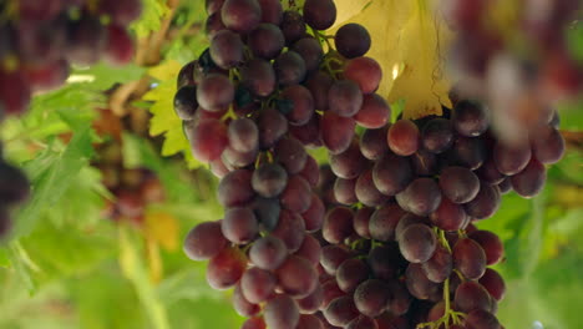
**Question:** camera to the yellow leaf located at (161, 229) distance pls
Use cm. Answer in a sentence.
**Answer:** Along the camera's viewing axis, the yellow leaf located at (161, 229) is 99.7 cm out.

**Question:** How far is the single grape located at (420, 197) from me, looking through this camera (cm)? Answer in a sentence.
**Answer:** The image puts the single grape located at (420, 197) at a depth of 59.3 cm.

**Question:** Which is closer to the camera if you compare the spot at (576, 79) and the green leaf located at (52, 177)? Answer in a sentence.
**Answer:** Of the spot at (576, 79) and the green leaf located at (52, 177), nearest the camera position is the spot at (576, 79).

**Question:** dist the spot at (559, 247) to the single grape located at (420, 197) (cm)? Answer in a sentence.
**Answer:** The distance from the spot at (559, 247) to the single grape located at (420, 197) is 38.0 cm.

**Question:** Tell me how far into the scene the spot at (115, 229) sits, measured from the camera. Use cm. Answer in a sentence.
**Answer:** In this image, the depth of the spot at (115, 229) is roughly 99.9 cm.

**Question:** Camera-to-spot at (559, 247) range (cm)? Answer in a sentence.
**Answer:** The estimated depth of the spot at (559, 247) from the camera is 94.1 cm.

